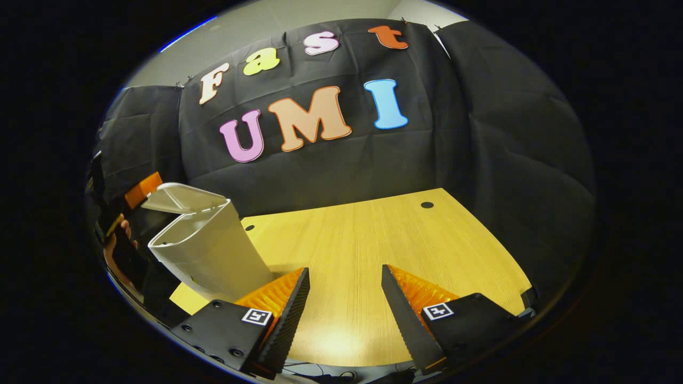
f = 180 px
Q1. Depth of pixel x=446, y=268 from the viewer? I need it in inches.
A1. 17.6 in

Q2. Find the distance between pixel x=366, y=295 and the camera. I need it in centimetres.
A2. 43.3 cm

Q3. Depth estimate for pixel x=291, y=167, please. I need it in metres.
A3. 1.016 m

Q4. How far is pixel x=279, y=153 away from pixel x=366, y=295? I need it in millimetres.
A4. 954 mm

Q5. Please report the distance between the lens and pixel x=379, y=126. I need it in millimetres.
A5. 879 mm

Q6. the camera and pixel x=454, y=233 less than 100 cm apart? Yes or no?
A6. Yes

